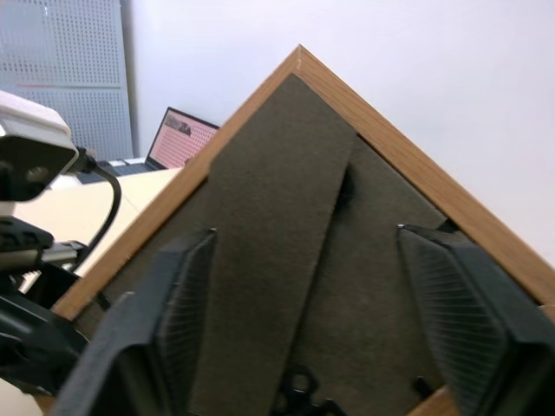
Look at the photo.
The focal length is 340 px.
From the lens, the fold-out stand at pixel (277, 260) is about 10.6 centimetres away.
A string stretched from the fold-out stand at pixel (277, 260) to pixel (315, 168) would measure 3.1 centimetres.
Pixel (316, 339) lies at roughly 10.5 centimetres from the camera.
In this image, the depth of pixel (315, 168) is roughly 10.5 centimetres.
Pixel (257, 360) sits 10.6 centimetres from the camera.
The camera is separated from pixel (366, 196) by 10.6 centimetres.
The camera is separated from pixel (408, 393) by 9.9 centimetres.
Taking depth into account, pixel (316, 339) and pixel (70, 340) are 8.1 centimetres apart.
